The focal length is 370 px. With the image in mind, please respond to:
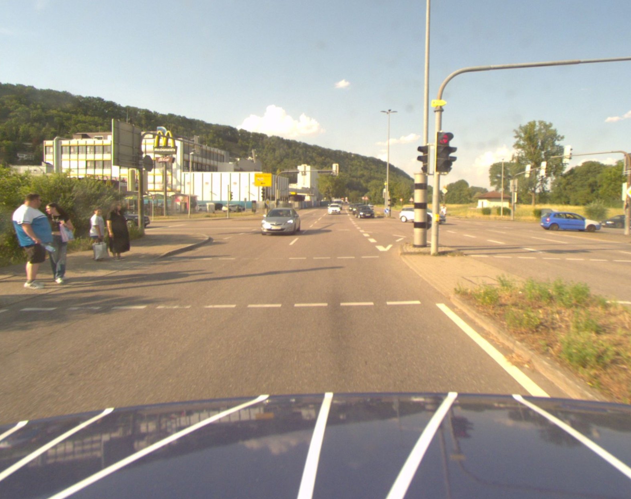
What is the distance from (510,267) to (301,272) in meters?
5.49

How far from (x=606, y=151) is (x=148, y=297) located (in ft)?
96.0

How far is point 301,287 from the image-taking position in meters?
7.60

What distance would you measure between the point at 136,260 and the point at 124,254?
75cm

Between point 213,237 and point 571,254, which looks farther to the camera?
point 213,237

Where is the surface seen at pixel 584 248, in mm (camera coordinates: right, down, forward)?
(11365, -86, 15046)

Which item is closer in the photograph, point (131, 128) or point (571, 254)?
point (571, 254)

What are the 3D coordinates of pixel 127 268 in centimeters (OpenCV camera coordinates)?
(-507, 48, 1026)

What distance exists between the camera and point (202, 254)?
42.9 feet

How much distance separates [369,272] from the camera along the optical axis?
355 inches

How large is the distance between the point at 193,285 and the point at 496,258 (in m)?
8.73

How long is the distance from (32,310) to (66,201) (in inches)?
297

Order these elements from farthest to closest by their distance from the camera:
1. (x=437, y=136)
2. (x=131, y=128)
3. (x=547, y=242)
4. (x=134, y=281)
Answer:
(x=131, y=128)
(x=547, y=242)
(x=437, y=136)
(x=134, y=281)

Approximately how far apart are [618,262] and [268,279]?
10.7 metres

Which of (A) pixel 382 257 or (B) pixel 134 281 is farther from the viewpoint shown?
(A) pixel 382 257

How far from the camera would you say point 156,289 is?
7.82 m

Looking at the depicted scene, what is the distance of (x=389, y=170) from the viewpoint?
40.9 metres

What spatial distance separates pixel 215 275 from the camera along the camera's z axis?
918cm

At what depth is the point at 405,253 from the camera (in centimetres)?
1126

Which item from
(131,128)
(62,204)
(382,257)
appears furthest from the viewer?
(131,128)

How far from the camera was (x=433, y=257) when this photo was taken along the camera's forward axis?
10.3 meters

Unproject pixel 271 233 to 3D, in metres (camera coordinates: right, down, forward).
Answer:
(-2.22, -0.87, 18.75)

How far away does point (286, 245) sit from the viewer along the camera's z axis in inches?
607
